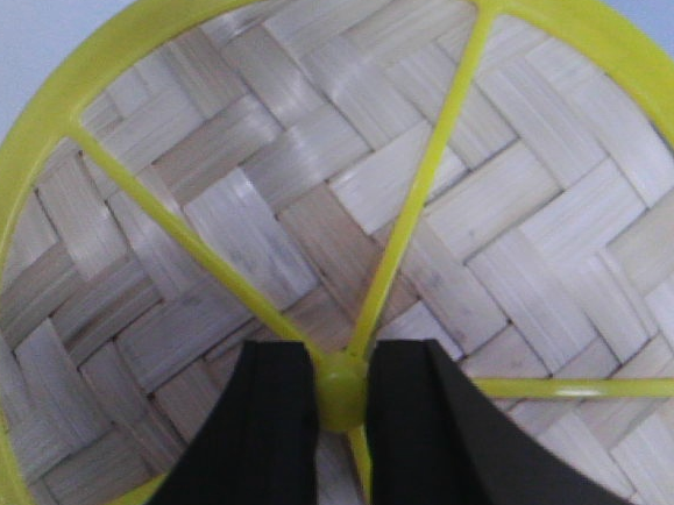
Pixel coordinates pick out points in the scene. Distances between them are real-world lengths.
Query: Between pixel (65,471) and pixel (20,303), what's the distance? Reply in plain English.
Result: Around 1.7 inches, point to point.
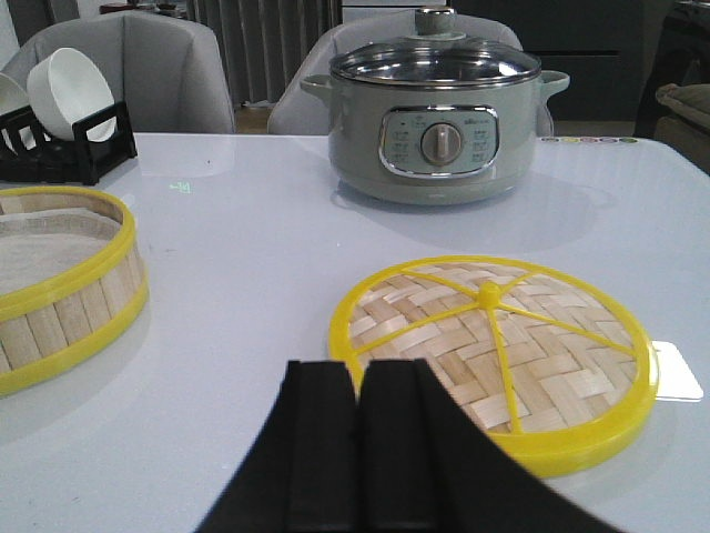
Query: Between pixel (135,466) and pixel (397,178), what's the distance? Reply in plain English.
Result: Around 14.6 inches, point to point.
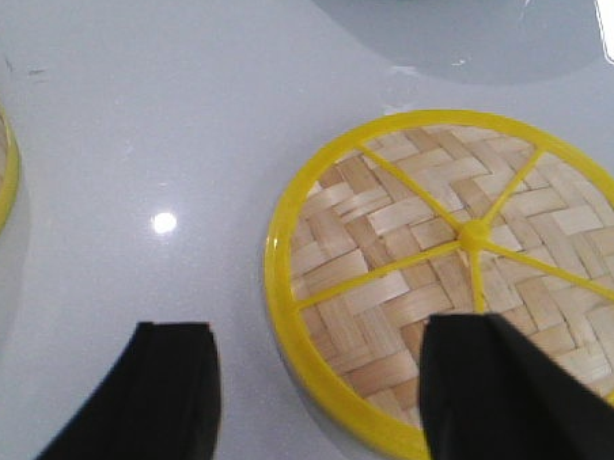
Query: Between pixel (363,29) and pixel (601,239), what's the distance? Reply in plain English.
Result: Around 8.9 inches, point to point.
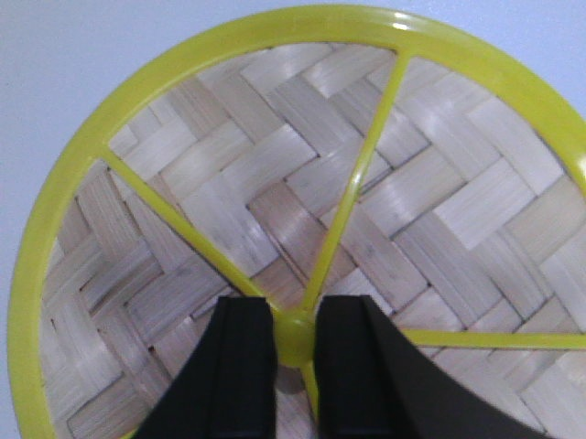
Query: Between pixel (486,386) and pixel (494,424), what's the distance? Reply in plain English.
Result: Around 3.2 inches, point to point.
